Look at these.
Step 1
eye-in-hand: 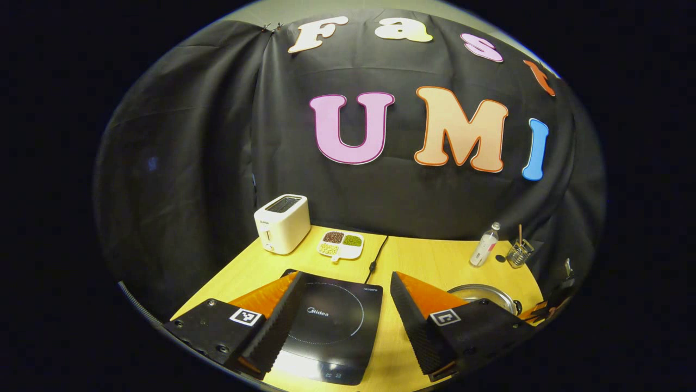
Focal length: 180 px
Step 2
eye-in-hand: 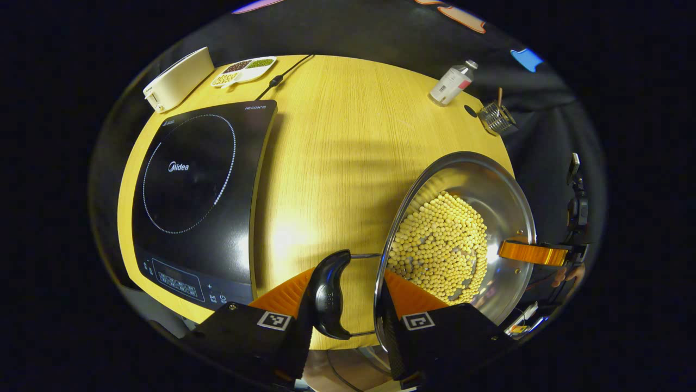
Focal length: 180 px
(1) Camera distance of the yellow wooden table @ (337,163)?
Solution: It's about 18.7cm away.
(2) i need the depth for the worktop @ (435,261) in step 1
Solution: 49.9cm, roughly.
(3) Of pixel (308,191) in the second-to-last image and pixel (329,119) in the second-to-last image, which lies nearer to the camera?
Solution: It's pixel (329,119) in the second-to-last image.
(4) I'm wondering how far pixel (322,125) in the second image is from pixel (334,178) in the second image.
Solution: Straight line: 8.3cm.
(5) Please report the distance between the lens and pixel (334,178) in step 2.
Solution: Around 18.2cm.
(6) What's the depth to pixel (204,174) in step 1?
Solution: It's 46.5cm away.
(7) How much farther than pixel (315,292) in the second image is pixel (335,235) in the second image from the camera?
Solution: Approximately 7.0cm.
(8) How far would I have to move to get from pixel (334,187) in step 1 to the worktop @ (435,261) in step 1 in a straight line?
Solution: I get 45.8cm.
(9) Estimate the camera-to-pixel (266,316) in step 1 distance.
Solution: Looks like 6.7cm.
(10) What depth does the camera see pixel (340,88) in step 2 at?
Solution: 22.2cm from the camera.
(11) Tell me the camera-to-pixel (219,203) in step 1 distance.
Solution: The camera is 56.0cm from pixel (219,203) in step 1.
